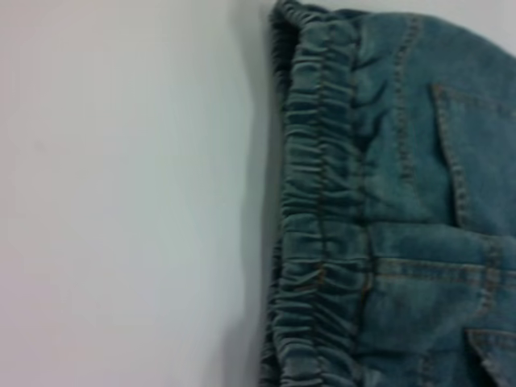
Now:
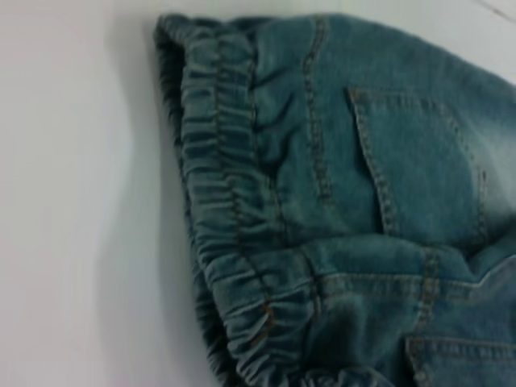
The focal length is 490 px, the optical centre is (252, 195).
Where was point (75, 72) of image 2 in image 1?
[207, 39]
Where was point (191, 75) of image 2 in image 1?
[303, 52]
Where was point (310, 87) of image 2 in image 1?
[399, 78]
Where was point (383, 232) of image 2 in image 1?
[455, 218]
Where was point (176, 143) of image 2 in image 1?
[282, 110]
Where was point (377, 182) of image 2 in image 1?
[454, 171]
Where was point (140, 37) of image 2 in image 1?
[258, 17]
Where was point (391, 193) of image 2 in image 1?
[466, 182]
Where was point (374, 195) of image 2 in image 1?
[449, 182]
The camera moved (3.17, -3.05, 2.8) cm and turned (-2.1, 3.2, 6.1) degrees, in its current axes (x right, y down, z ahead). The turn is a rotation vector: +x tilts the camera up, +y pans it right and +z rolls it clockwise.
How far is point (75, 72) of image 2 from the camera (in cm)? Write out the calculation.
Same point in image 1: (207, 39)
Lens distortion: small
Without the rotation = (207, 39) rotated by (2.1, -3.2, -6.1) degrees = (161, 25)
Disparity in x = 161 - 75 = 86 px
Pixels from centre = 161 - 252 = -91 px
Depth = (focal length * move right - pixels from centre * move ahead) / disparity = (490 * 3.17 - (-91) * 2.8) / 86 = (1553.3 - (-254.8)) / 86 = 1808.1 / 86 = 21.0 cm
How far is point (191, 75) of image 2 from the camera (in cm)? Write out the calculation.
Same point in image 1: (303, 52)
Lens distortion: small
Without the rotation = (303, 52) rotated by (2.1, -3.2, -6.1) degrees = (259, 30)
Disparity in x = 259 - 191 = 68 px
Pixels from centre = 259 - 252 = 7 px
Depth = (focal length * move right - pixels from centre * move ahead) / disparity = (490 * 3.17 - 7 * 2.8) / 68 = (1553.3 - 19.6) / 68 = 1533.7 / 68 = 22.6 cm
